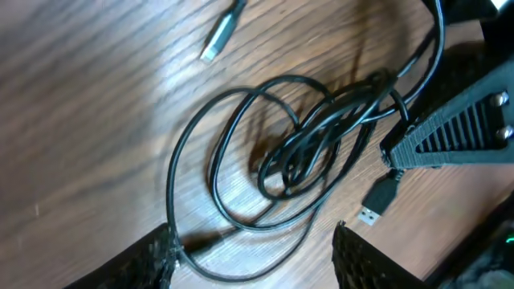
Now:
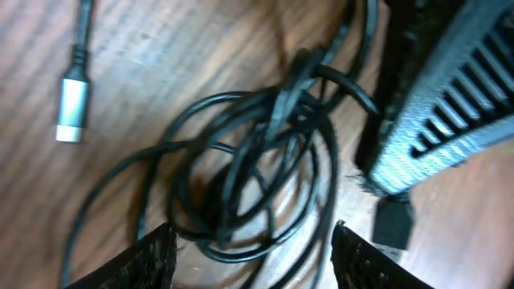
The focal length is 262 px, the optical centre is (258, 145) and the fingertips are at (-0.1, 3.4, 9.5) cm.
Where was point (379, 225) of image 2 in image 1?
[373, 193]
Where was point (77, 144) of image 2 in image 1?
[207, 64]
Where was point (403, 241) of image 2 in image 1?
[383, 208]
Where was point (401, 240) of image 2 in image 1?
[382, 207]
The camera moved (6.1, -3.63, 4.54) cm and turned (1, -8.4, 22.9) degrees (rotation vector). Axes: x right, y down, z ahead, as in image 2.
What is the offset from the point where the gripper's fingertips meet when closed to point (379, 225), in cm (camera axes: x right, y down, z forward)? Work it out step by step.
Match in image 1: (373, 193)
Lens distortion: small
With the camera's turn undone = (373, 193) rotated by (-1, 8.4, -22.9) degrees = (433, 141)
Shift in y = 141 - 225 = -84 px
Pixels from centre = 141 - 145 = -4 px
Depth = (focal length * move down - pixels from centre * move ahead) / shift = (262 * (-3.63) - (-4) * 4.54) / (-84) = (-951.06 - (-18.16)) / (-84) = -932.9 / (-84) = 11.1 cm
Right of the camera = (x - centre x) * depth / focal length = (379 - 258) * 11.1 / 262 = 5.1 cm
Down from the camera = (y - centre y) * depth / focal length = (225 - 145) * 11.1 / 262 = 3.4 cm
Offset = (right, down, depth) - fingertips = (5.1, 3.4, 11.1) - (-0.1, 3.4, 9.5) = (5.2, 0.0, 1.6) cm
Is that point where the fingertips would close? no
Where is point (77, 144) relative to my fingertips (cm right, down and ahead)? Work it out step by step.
Match in image 1: (207, 64)
Lens distortion: small
With the camera's turn undone = (207, 64) rotated by (-1, 8.4, -22.9) degrees = (220, 89)
Shift in x = 220 - 77 = 143 px
Pixels from centre = 220 - 258 = -38 px
Depth = (focal length * move right - pixels from centre * move ahead) / shift = (262 * 6.1 - (-38) * 4.54) / 143 = (1598.2 - (-172.52)) / 143 = 1770.72 / 143 = 12.4 cm
Right of the camera = (x - centre x) * depth / focal length = (77 - 258) * 12.4 / 262 = -8.6 cm
Down from the camera = (y - centre y) * depth / focal length = (144 - 145) * 12.4 / 262 = 0.0 cm
Offset = (right, down, depth) - fingertips = (-8.6, 0.0, 12.4) - (-0.1, 3.4, 9.5) = (-8.5, -3.4, 2.9) cm
Is that point where the fingertips would close? no
